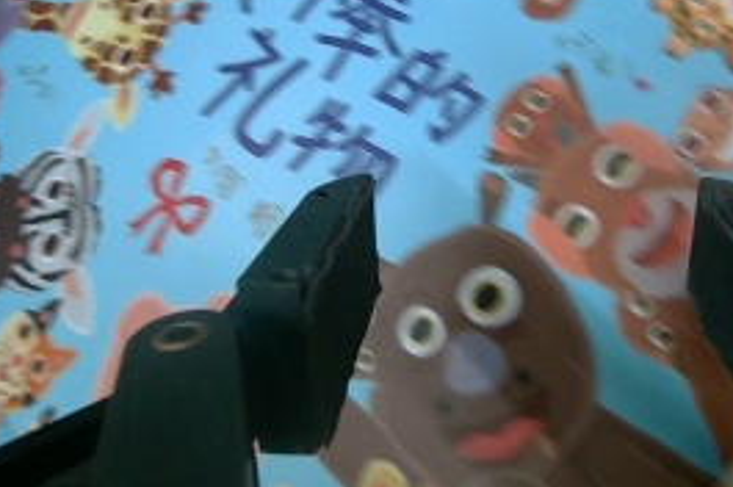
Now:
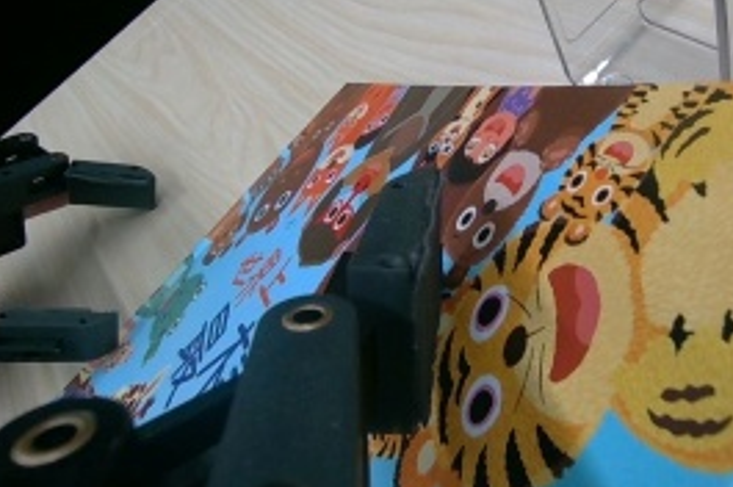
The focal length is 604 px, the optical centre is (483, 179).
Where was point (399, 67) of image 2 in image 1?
out of view
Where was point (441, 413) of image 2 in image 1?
moved
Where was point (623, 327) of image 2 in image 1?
moved
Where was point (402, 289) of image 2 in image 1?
moved
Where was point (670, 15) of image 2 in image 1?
out of view
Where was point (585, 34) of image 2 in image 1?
out of view
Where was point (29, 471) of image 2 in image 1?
on the gripper
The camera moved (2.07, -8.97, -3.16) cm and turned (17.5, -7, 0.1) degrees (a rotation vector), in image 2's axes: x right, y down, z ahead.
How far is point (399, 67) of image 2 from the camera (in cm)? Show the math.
In image 1: out of view, so can't triangulate
Estimated depth ≈ 31.1 cm
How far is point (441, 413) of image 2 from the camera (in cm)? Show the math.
In image 1: it moved, so can't triangulate
Estimated depth ≈ 8.8 cm
